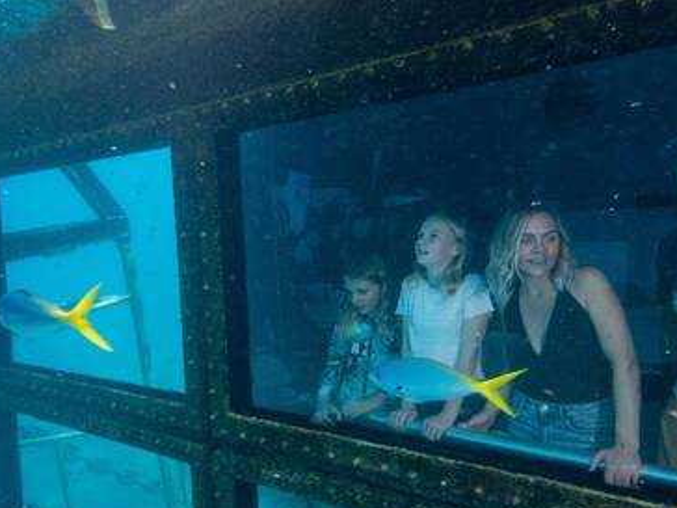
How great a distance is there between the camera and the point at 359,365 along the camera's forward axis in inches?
187

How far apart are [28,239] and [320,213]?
3.84 meters

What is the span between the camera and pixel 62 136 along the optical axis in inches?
188

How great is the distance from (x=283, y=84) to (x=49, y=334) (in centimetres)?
299

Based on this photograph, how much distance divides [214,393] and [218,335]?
362 mm

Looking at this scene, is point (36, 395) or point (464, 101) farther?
point (464, 101)

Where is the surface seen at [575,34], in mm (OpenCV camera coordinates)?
(918, -861, 2669)

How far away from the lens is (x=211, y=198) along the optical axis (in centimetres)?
376

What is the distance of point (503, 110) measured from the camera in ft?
25.0

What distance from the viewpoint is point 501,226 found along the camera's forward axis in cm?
409

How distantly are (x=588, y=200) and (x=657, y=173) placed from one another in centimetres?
73

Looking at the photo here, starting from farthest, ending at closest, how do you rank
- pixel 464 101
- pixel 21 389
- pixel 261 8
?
1. pixel 464 101
2. pixel 21 389
3. pixel 261 8

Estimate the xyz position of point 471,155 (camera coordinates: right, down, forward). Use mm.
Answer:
(1564, -1176, 7904)

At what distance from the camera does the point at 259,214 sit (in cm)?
868

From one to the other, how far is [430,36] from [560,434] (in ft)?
8.53

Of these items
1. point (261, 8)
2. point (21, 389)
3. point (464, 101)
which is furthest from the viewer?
point (464, 101)

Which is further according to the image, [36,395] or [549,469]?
[36,395]

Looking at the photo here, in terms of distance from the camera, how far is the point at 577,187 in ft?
25.7

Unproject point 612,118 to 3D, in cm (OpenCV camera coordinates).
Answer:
(300, -149, 750)

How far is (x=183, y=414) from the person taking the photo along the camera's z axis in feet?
12.8

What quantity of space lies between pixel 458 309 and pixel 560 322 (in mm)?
714

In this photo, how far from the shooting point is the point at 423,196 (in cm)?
804
